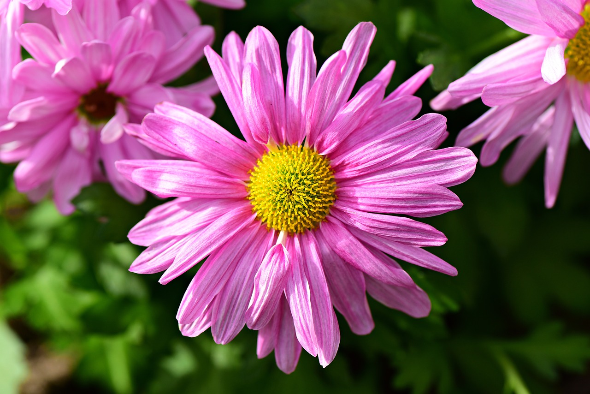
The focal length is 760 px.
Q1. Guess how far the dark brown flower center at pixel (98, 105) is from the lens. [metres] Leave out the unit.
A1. 0.160

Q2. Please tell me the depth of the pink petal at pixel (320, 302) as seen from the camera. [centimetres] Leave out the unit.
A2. 13.4

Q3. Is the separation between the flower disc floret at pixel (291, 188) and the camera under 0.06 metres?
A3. no

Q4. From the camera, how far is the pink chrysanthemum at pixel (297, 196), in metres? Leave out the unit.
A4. 0.139

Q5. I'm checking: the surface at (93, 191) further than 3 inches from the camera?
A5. yes

